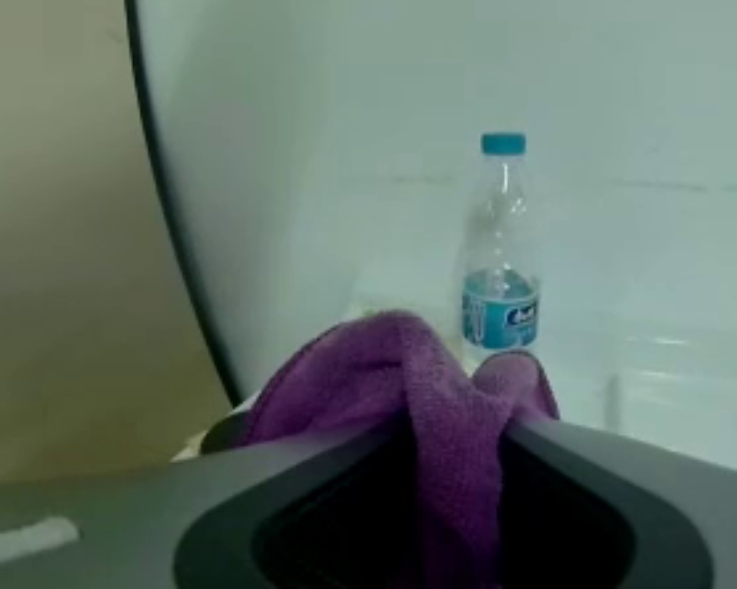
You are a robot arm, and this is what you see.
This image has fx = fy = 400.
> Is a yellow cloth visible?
nope
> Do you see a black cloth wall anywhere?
nope
